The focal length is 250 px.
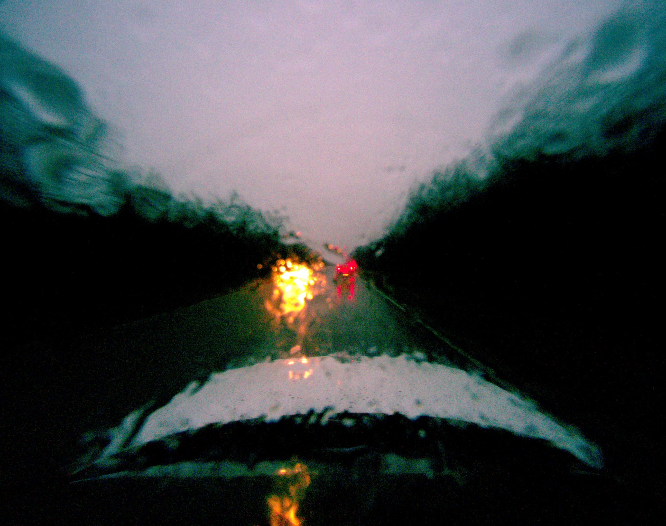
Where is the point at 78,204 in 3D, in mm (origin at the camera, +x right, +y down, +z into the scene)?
(-10476, -2269, 10063)

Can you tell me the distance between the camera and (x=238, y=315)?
7390 millimetres

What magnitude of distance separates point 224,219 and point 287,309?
17.4 metres

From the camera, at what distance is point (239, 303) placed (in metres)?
9.77

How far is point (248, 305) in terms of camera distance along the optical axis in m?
9.35

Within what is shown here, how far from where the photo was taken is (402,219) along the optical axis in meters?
26.6

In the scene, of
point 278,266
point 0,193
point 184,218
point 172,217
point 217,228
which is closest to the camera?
point 0,193

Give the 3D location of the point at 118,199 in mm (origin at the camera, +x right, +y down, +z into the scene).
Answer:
(-12656, -3502, 14379)

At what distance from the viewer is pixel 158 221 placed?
14.0 meters

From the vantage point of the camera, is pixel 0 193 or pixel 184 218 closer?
pixel 0 193

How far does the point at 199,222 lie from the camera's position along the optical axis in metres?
18.2

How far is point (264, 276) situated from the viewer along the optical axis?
28672mm

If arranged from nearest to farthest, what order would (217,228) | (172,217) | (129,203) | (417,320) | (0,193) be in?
(417,320) < (0,193) < (129,203) < (172,217) < (217,228)

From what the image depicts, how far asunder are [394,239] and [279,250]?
1941 centimetres

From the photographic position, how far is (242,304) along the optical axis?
9.40 metres

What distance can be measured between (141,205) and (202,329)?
440 inches

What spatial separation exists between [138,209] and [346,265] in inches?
588

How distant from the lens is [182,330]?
5.84 m

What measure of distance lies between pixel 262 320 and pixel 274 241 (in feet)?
111

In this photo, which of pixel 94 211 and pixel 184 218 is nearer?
pixel 94 211

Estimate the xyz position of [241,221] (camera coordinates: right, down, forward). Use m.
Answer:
(-12.61, -5.18, 32.82)

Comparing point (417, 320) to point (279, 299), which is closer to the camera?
point (417, 320)

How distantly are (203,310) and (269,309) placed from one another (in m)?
2.17
